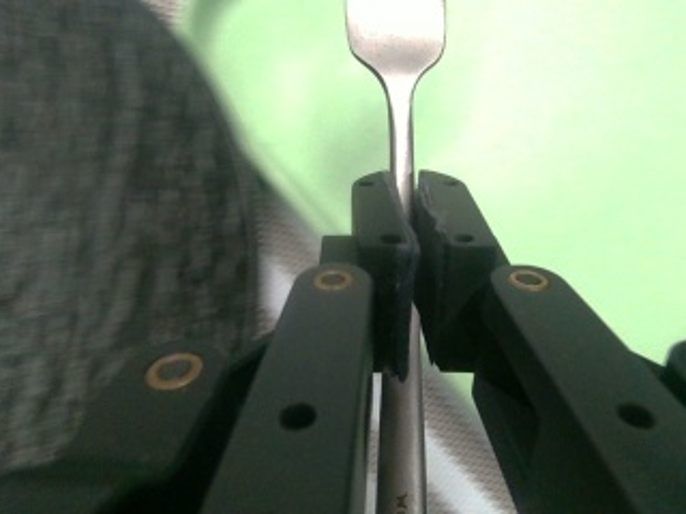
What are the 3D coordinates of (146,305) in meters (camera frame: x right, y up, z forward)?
(-0.052, -0.013, 0.127)

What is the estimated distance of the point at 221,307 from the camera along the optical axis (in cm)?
12.5

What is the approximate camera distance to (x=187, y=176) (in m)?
0.130

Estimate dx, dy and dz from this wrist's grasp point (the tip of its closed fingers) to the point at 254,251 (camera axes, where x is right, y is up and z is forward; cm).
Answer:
(-3.6, -0.3, 2.1)

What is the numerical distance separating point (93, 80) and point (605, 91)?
6.74 inches

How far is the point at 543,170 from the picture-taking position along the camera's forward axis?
0.527 feet

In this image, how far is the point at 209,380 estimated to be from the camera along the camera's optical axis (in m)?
0.062

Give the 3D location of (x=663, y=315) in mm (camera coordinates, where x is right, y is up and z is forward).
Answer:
(115, -21, 158)

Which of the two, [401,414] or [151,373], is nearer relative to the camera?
[151,373]

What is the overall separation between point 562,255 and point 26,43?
0.574 feet

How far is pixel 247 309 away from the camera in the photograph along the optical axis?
0.125 meters

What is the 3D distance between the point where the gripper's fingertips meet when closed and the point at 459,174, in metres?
0.062

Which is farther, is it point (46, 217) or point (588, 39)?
point (588, 39)

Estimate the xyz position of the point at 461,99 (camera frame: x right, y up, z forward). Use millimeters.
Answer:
(42, 56, 161)

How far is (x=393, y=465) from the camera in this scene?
8.7cm

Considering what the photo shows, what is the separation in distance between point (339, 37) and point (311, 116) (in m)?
0.031

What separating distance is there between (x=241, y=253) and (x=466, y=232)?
64 mm

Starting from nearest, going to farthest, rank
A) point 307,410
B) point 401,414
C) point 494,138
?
1. point 307,410
2. point 401,414
3. point 494,138

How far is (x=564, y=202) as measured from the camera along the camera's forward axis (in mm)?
160

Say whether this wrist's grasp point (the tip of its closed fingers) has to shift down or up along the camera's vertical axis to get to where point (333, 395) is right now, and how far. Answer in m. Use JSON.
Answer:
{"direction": "down", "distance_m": 0.021}

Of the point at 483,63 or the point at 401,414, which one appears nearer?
the point at 401,414

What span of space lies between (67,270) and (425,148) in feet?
0.372

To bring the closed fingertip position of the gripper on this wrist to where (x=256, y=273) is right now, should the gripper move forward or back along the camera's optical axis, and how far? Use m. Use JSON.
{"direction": "forward", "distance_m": 0.022}

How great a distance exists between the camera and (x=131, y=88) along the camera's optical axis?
0.133 metres

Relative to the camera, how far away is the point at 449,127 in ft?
0.523

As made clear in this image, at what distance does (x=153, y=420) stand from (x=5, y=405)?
0.096 metres

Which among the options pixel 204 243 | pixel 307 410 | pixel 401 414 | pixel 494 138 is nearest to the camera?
pixel 307 410
